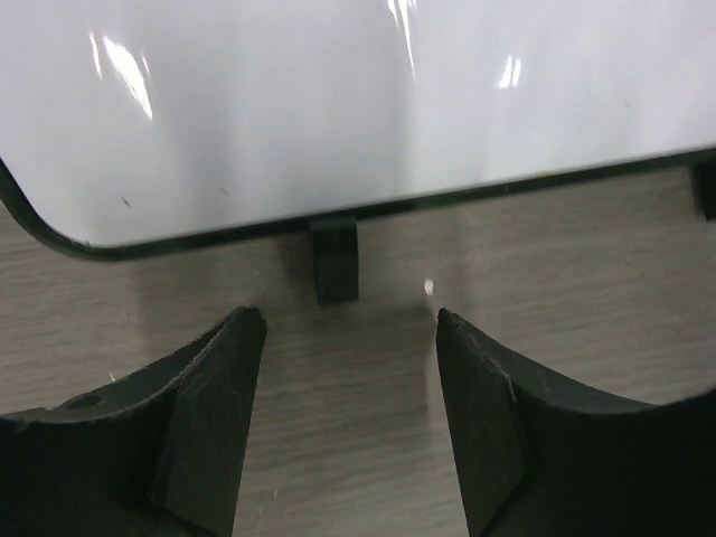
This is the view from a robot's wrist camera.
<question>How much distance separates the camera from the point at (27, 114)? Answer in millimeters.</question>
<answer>Around 100 millimeters.</answer>
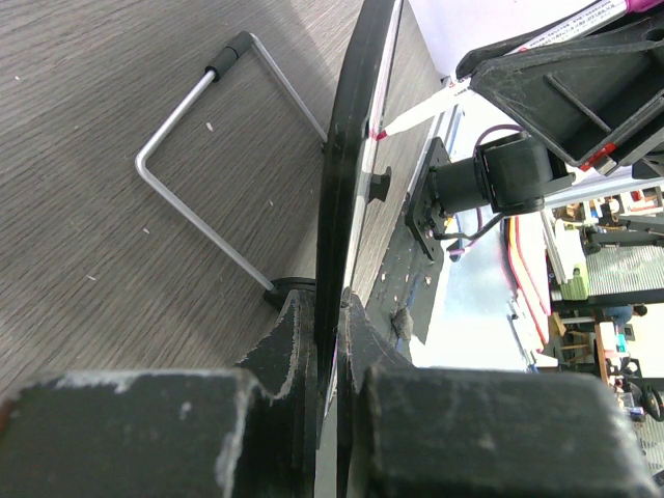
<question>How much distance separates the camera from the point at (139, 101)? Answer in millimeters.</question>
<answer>Around 207 millimeters.</answer>
